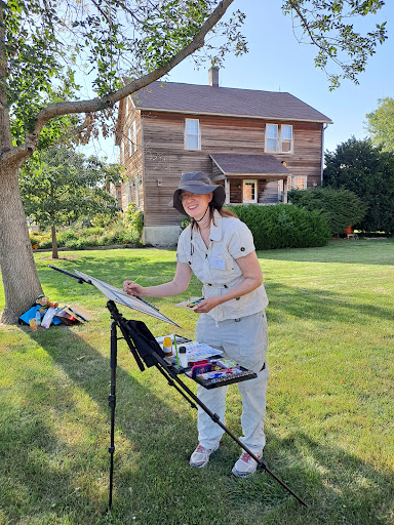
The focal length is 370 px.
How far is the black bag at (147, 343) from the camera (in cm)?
209.4
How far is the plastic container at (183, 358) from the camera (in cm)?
212.5
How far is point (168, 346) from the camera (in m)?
2.295
